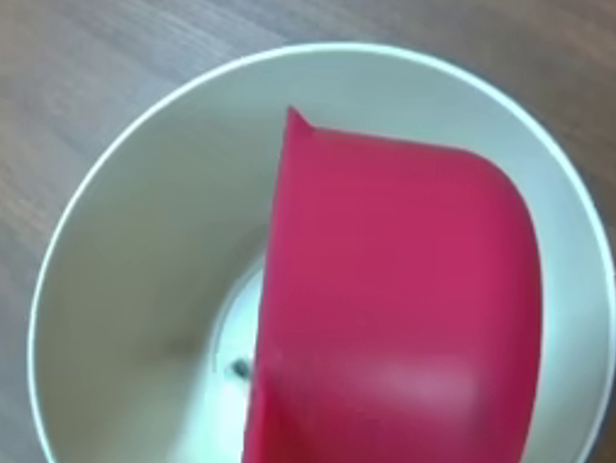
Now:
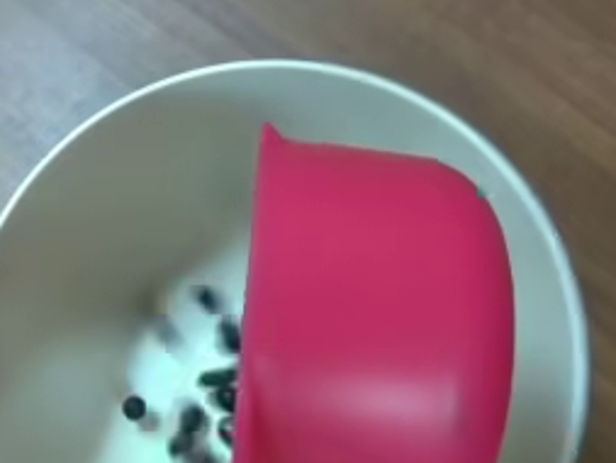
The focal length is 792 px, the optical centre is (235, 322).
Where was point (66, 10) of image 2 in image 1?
[143, 41]
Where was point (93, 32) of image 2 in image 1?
[167, 57]
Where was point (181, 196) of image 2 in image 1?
[234, 190]
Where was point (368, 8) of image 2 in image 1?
out of view
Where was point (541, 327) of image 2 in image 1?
[578, 269]
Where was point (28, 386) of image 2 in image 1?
[101, 377]
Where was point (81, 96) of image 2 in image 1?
hidden
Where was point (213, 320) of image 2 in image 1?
hidden
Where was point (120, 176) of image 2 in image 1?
[169, 177]
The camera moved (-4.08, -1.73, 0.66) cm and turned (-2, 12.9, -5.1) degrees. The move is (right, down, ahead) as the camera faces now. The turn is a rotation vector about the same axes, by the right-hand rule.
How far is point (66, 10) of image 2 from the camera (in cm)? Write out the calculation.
Match in image 1: (143, 41)
Lens distortion: small
Corrected for the turn = (143, 41) rotated by (2, -12.9, 5.1) degrees = (-19, -22)
Shift in x = -19 - 66 = -85 px
Pixels from centre = -19 - 235 = -254 px
Depth = (focal length · move right - pixels from centre · move ahead) / shift = (792 · (-4.08) - (-254) · 0.66) / (-85) = (-3231.36 - (-167.64)) / (-85) = -3063.72 / (-85) = 36.0 cm
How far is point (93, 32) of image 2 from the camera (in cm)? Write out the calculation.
Match in image 1: (167, 57)
Lens distortion: small
Corrected for the turn = (167, 57) rotated by (2, -12.9, 5.1) degrees = (6, 0)
Shift in x = 6 - 93 = -87 px
Pixels from centre = 6 - 235 = -229 px
Depth = (focal length · move right - pixels from centre · move ahead) / shift = (792 · (-4.08) - (-229) · 0.66) / (-87) = (-3231.36 - (-151.14)) / (-87) = -3080.22 / (-87) = 35.4 cm
